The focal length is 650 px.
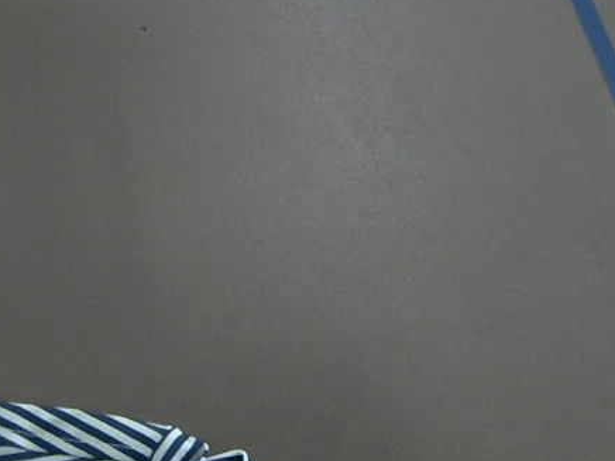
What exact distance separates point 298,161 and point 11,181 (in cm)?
13.0

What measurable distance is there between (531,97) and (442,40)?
50mm

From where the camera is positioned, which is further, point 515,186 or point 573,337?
point 515,186

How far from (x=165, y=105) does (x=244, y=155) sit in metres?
0.047

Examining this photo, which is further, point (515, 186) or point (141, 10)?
point (141, 10)

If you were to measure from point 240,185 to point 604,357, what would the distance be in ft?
0.535

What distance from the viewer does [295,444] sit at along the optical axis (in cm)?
25.3

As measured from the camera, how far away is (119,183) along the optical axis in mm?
287

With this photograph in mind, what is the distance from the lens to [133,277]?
27.3 cm

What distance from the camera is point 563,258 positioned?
11.07 inches

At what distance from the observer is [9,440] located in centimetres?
24.6

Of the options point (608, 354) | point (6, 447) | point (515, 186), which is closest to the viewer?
point (6, 447)

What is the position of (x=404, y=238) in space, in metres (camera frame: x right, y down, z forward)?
(0.041, 0.003, 0.283)

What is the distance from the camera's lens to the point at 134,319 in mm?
267

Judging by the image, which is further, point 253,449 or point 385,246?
point 385,246

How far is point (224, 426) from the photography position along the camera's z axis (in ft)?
0.834

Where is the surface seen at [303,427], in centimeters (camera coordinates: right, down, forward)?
(-0.2, 7.6, 25.5)

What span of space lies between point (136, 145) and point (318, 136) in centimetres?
8.4

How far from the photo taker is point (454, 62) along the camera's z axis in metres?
0.314

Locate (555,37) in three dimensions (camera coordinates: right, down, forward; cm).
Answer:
(11.9, -9.3, 31.9)

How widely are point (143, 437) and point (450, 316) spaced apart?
5.11 inches

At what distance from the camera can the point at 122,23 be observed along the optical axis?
31.8cm

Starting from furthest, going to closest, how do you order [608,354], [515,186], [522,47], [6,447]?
[522,47]
[515,186]
[608,354]
[6,447]
